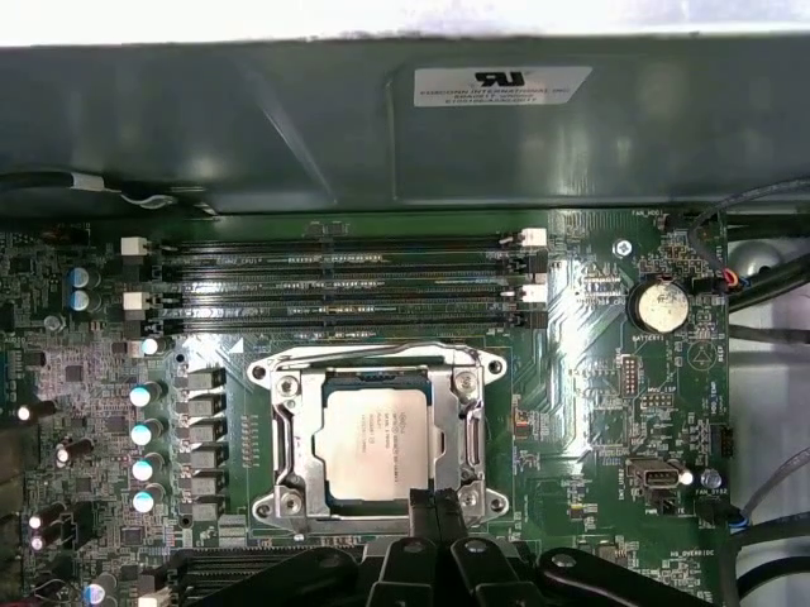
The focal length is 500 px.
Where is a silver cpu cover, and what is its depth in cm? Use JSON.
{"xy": [377, 423], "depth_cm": 19.3}
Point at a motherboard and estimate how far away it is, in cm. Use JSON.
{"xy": [232, 395], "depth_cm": 20.0}
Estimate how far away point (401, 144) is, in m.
0.123
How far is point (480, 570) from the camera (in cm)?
10.1
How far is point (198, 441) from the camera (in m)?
0.193
